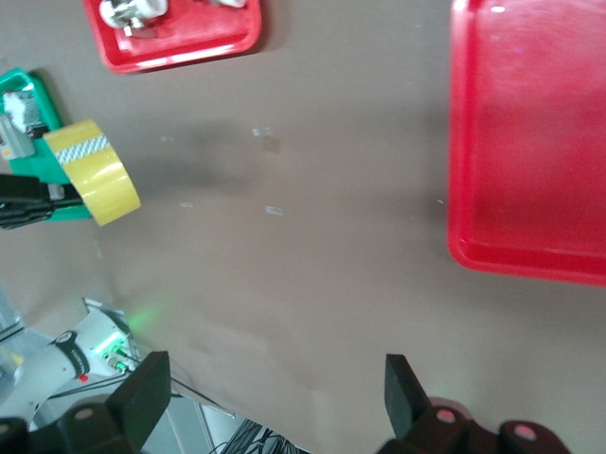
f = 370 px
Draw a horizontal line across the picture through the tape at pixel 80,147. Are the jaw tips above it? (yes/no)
No.
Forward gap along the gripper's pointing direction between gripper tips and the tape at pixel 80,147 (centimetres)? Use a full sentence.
Counting only the direction the gripper points, the tape at pixel 80,147 is ahead of the jaw tips by 20.6 cm.
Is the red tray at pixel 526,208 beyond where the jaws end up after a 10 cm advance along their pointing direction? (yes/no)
Yes
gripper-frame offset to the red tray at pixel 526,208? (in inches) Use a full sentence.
In the gripper's frame, the offset from the fingertips to the red tray at pixel 526,208 is 10.9 in right, 2.0 in up and 10.8 in forward.
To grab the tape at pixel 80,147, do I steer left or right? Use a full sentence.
To bring the tool in line with the tape at pixel 80,147, nudge it left.
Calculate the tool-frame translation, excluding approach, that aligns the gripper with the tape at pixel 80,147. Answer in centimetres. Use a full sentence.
To center the tape at pixel 80,147 on the tool axis, the gripper moves 20.6 cm left and 11.6 cm up.
